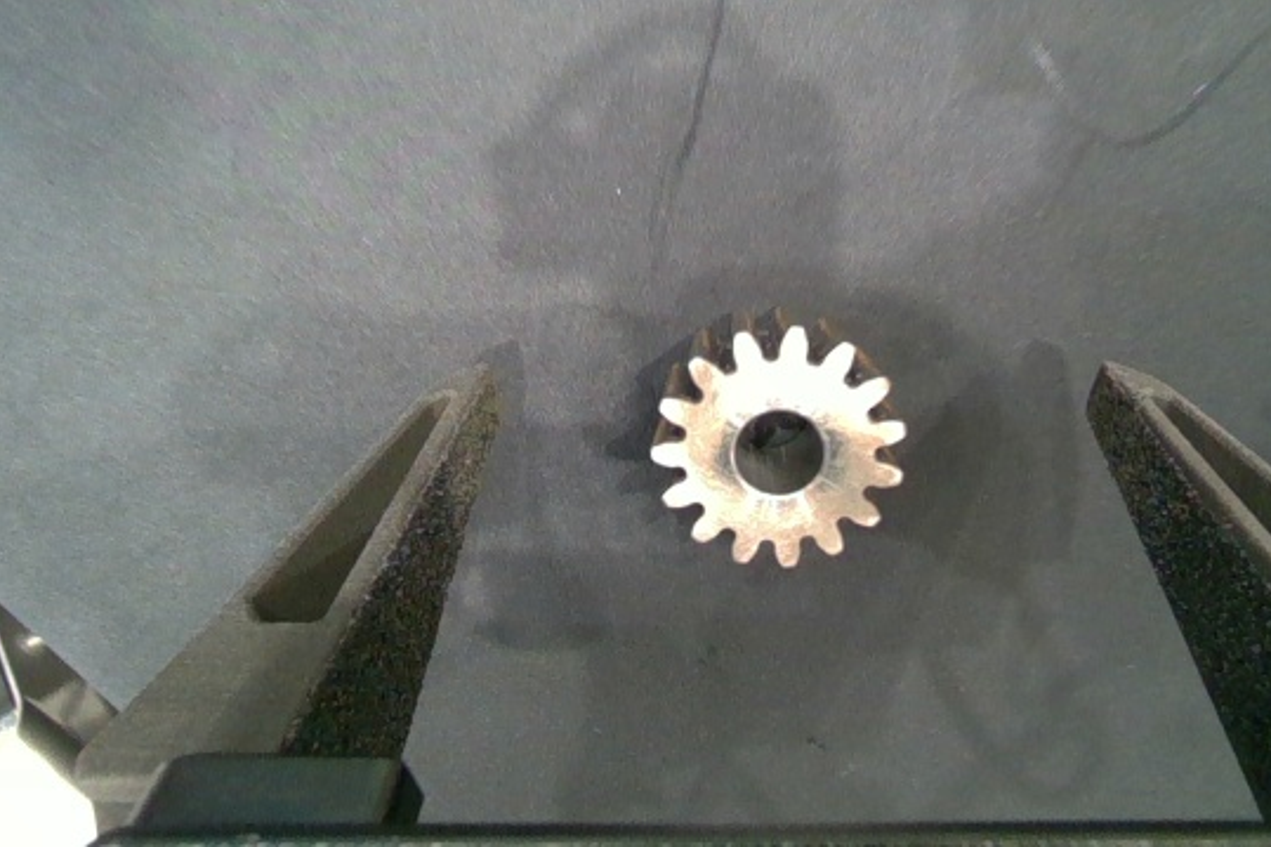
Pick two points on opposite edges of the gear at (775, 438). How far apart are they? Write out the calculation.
True span ≈ 3.8 cm
Opposite edges: (668, 385), (873, 487)
Span in pixels = √((873 - 668)² + (487 - 385)²) = 229 px
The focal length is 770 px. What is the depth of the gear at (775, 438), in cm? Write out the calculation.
Depth = focal length · true span / span in pixels = 770 · 3.8 / 229 = 12.8 cm
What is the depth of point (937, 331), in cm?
14.4
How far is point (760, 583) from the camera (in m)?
0.160
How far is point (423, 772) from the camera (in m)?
0.174
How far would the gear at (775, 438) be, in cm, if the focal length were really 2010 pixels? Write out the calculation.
Depth = focal length · true span / span in pixels = 2010 · 3.8 / 229 = 33.4 cm
